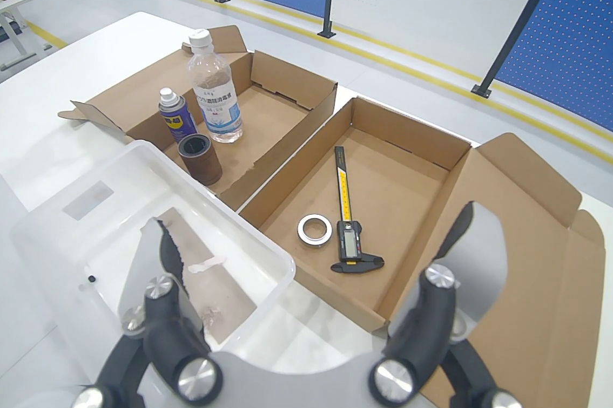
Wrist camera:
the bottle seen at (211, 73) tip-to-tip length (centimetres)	18.2
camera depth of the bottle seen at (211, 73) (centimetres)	37.7
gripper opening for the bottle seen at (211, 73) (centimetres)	6.0
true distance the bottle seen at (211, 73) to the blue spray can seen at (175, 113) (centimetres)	8.7
